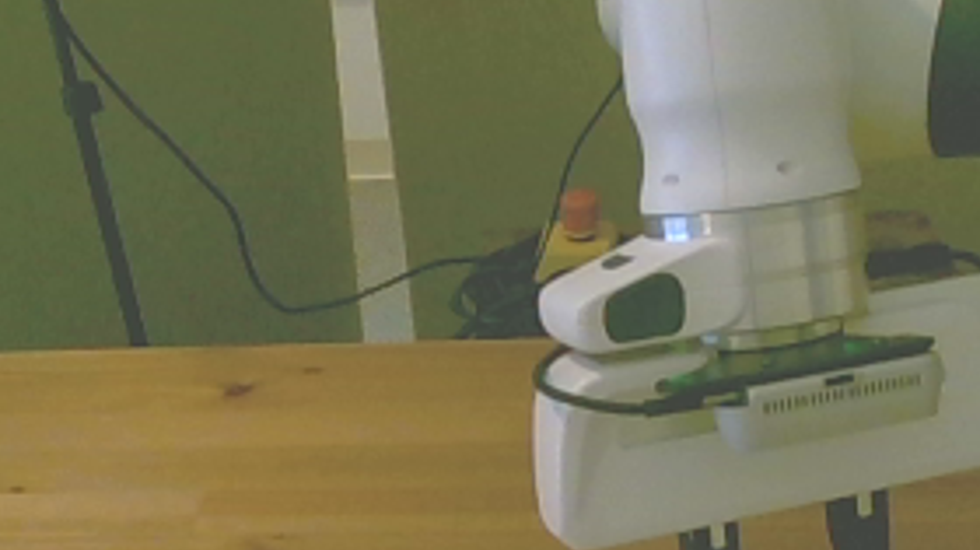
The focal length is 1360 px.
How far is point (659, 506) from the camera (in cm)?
53.6
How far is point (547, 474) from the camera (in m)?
0.53
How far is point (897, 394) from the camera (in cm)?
55.1
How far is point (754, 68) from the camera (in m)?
0.49
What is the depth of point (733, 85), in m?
0.49
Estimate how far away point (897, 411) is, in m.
0.55
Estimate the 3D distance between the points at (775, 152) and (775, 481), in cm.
13.1
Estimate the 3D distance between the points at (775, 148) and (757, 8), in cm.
4.9
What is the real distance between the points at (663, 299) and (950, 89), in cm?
15.3
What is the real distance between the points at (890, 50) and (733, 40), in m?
0.10
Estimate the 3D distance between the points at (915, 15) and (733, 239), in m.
0.13
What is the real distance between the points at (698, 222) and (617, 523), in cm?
12.0
